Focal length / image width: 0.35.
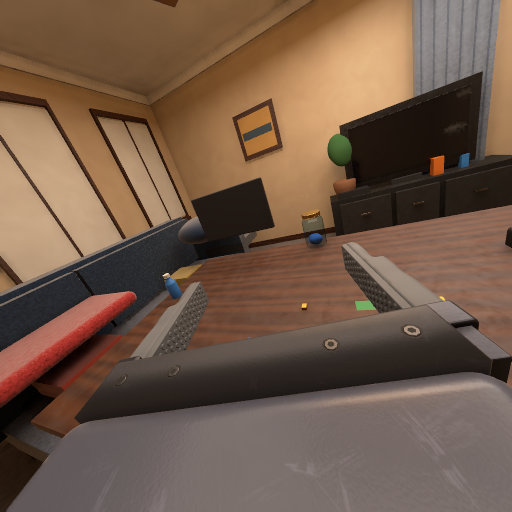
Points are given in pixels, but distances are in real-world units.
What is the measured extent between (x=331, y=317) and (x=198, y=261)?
235.0 cm

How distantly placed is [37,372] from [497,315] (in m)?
1.539

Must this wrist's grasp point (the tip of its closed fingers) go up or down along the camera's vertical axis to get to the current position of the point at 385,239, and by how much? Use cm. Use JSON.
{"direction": "up", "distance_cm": 7.7}

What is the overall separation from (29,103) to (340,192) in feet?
10.782

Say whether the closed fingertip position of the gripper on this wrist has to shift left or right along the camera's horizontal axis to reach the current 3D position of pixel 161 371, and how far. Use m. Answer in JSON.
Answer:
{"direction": "left", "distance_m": 0.042}

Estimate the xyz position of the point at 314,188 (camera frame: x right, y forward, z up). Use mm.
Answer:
(875, 2961, 1009)

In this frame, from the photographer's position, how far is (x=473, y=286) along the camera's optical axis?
0.434 meters

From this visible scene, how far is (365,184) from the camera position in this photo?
2499 millimetres

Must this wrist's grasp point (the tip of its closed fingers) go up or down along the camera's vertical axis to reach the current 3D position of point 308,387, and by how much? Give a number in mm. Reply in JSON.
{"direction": "down", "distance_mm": 17}

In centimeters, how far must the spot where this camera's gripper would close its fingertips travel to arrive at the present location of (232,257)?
95.2

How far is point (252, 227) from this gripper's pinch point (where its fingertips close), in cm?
85.8

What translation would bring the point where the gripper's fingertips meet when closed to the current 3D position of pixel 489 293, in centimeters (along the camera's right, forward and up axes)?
(46.9, 25.2, -6.2)

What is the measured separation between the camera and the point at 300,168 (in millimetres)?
2898

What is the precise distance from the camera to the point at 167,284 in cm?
81.8

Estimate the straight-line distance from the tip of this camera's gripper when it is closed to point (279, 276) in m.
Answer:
0.594

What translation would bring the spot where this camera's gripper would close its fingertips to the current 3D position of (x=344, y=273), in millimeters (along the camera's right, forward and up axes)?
(270, 474, -41)

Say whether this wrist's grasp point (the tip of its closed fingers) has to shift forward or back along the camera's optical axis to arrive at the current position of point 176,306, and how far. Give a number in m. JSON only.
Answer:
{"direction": "back", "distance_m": 0.023}

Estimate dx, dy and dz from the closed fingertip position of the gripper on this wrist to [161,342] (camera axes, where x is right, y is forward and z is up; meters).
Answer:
(-0.060, -0.051, -0.030)

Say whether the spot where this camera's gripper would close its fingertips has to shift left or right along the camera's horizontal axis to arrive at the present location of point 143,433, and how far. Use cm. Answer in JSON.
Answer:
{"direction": "left", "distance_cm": 3.8}

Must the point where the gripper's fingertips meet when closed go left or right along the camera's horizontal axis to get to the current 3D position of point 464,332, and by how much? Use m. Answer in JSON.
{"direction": "right", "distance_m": 0.053}
